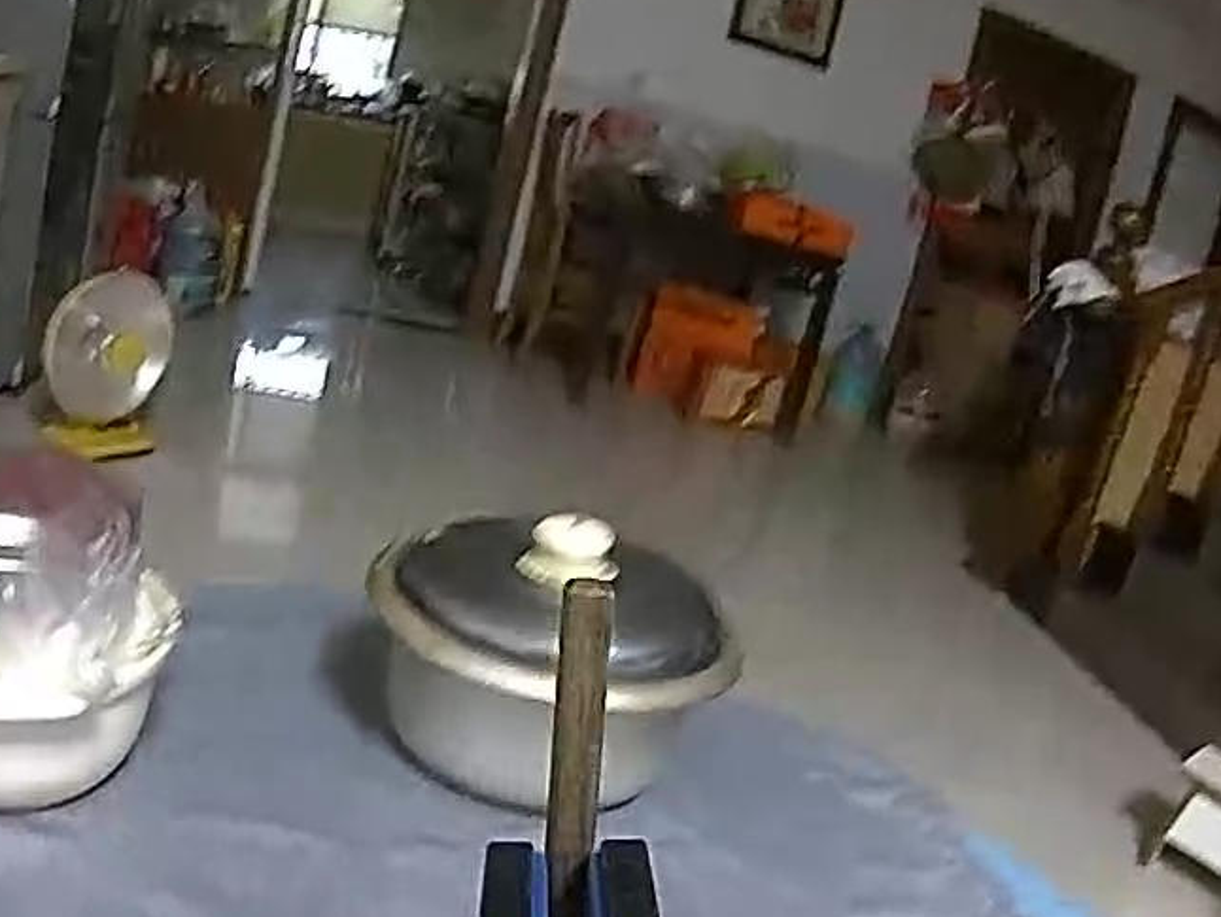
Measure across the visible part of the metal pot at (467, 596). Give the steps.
Real span ≈ 19.7 cm
Opposite edges: (387, 673), (735, 647)
Apparent span = √((735 − 387)² + (673 − 647)²) = 349 px
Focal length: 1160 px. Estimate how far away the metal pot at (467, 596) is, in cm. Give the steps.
Depth = focal length × real span / apparent span = 1160 × 19.7 / 349 = 65.5 cm
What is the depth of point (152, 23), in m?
3.93
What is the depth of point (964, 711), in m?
2.40
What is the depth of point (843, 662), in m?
2.50
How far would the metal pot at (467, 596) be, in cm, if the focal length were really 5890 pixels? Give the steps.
Depth = focal length × real span / apparent span = 5890 × 19.7 / 349 = 332.5 cm
